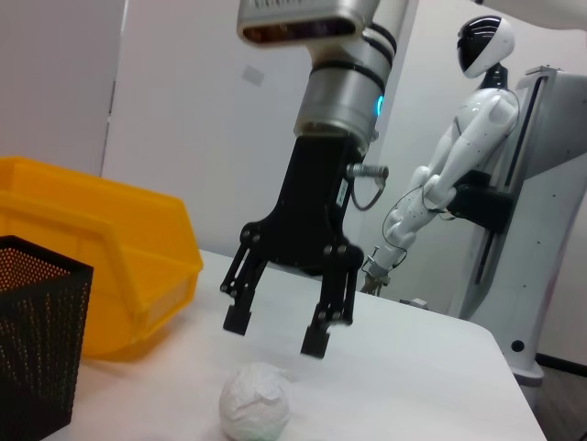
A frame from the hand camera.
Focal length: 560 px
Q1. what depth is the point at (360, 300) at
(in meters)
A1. about 0.756 meters

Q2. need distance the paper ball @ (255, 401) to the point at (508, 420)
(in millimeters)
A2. about 274 millimeters

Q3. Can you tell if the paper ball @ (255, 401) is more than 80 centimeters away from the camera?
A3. no

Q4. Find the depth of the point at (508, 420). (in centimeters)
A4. about 51.7 centimeters

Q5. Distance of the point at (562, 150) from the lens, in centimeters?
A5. about 187.2 centimeters

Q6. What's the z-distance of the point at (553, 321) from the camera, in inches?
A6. about 99.4 inches

